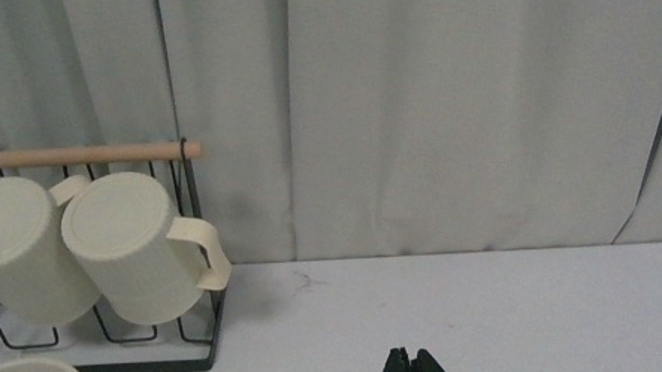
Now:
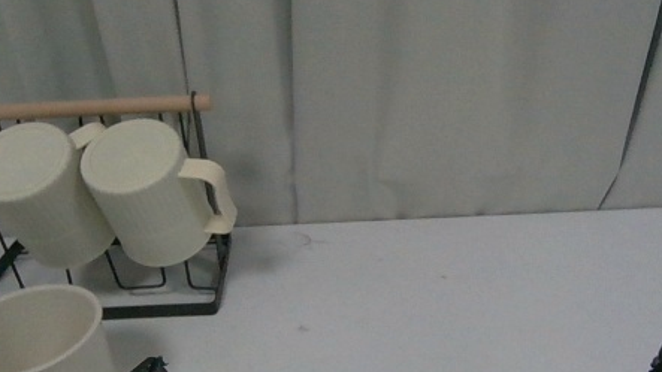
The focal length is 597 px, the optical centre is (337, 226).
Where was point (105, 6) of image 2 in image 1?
[87, 45]
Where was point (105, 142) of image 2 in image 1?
[88, 200]
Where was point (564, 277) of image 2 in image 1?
[578, 324]
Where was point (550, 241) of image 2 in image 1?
[563, 281]
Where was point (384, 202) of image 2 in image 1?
[388, 239]
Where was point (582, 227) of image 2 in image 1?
[596, 265]
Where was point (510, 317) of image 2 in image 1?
out of view
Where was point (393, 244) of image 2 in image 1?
[398, 285]
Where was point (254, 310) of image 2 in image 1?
[251, 364]
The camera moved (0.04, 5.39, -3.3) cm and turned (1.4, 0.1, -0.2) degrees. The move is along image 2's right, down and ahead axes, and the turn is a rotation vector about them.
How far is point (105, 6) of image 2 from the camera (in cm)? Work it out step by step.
In image 1: (87, 45)
Lens distortion: small
Without the rotation = (87, 45) rotated by (-1.4, -0.1, 0.2) degrees = (88, 60)
Shift in y = 60 - 6 = 54 px
Pixels from centre = 60 - 226 = -166 px
Depth = (focal length * move down - pixels from centre * move ahead) / shift = (597 * 5.39 - (-166) * (-3.3)) / 54 = (3217.83 - 547.8) / 54 = 2670.03 / 54 = 49.4 cm
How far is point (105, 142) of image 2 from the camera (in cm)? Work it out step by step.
In image 1: (88, 200)
Lens distortion: small
Without the rotation = (88, 200) rotated by (-1.4, -0.1, 0.2) degrees = (87, 214)
Shift in y = 214 - 142 = 72 px
Pixels from centre = 214 - 226 = -12 px
Depth = (focal length * move down - pixels from centre * move ahead) / shift = (597 * 5.39 - (-12) * (-3.3)) / 72 = (3217.83 - 39.6) / 72 = 3178.23 / 72 = 44.1 cm
